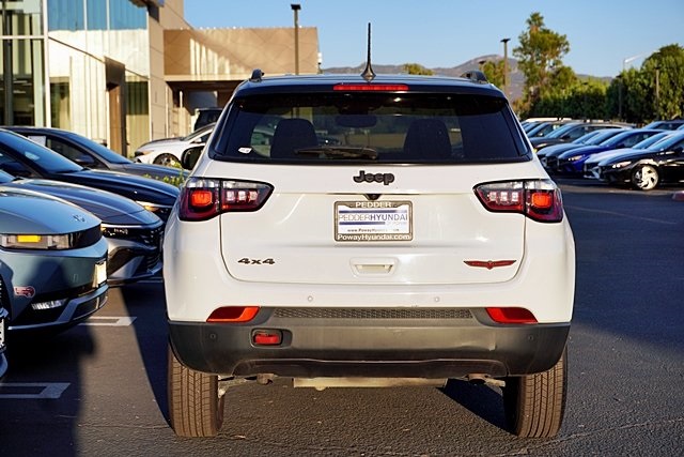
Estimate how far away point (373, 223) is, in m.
5.619
